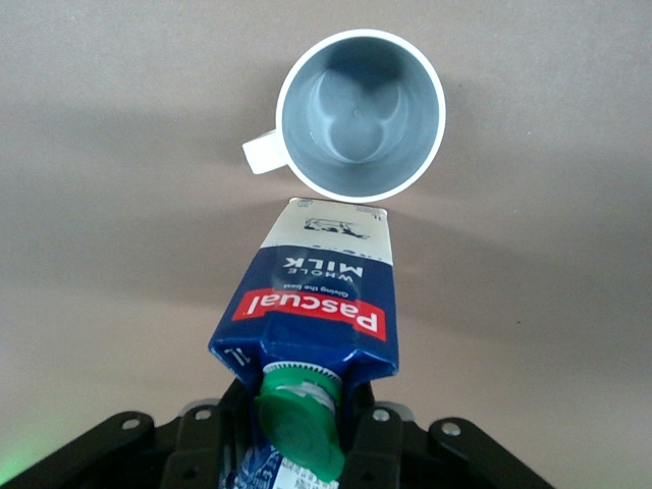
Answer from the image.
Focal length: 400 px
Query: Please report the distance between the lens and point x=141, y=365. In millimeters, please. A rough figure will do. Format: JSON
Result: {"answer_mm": 376}
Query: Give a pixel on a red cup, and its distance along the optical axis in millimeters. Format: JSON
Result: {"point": null, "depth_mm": null}
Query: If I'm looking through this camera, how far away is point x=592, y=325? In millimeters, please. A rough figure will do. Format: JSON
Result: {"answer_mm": 332}
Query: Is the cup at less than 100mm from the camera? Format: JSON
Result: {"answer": false}
